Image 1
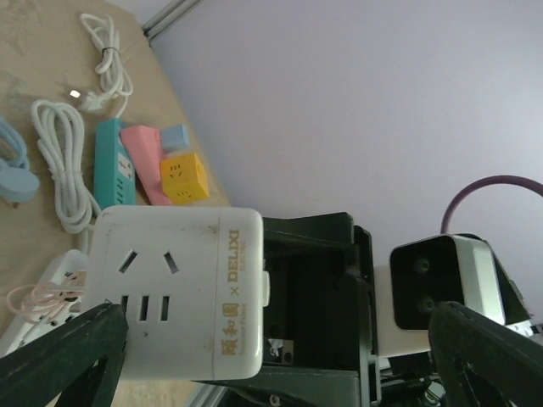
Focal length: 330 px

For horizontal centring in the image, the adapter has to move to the right.
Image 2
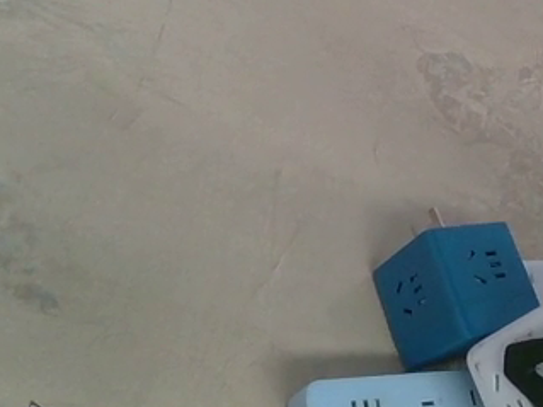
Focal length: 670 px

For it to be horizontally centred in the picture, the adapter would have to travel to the left.
